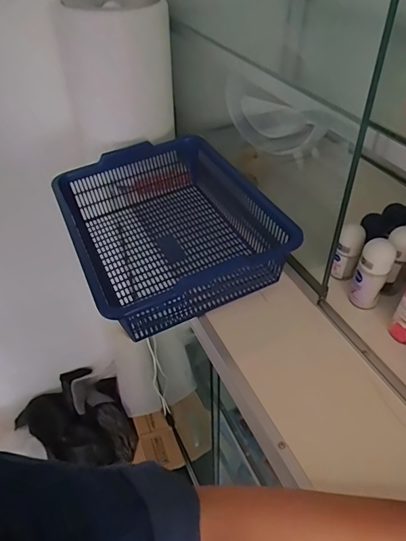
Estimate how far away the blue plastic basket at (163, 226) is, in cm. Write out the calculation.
Opposite edges: (99, 313), (300, 227)
Physical size ≈ 33.5 cm
Size in the image = √((300 - 99)² + (313 - 227)²) = 219 px
Focal length ≈ 390 px
Depth = focal length × physical size / size in the image = 390 × 33.5 / 219 = 59.7 cm
